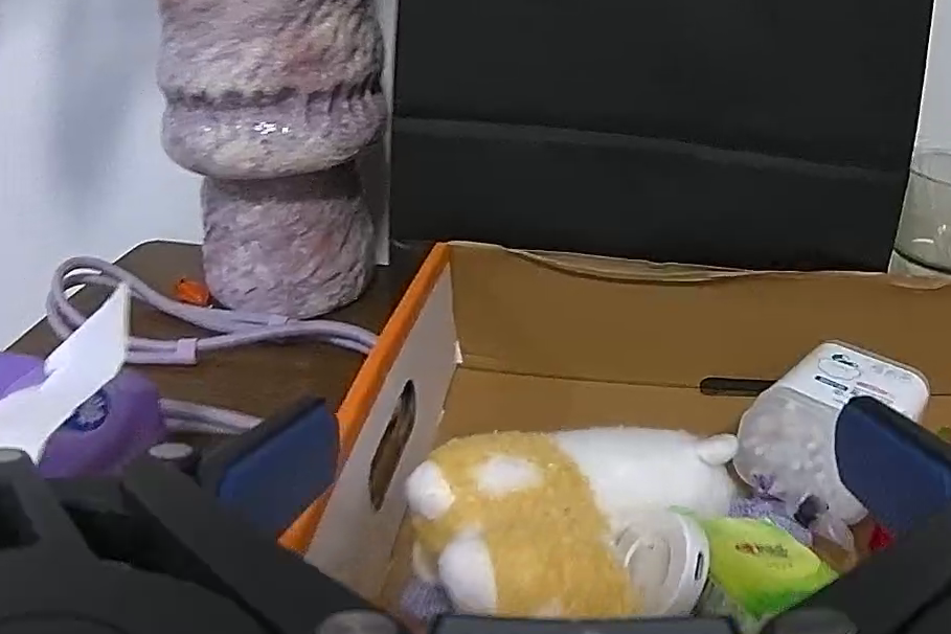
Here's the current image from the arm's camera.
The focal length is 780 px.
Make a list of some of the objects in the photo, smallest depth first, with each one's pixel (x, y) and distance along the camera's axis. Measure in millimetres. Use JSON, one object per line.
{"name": "yellow white plush toy", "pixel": [514, 524], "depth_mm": 209}
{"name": "white plastic container", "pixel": [786, 451], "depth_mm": 301}

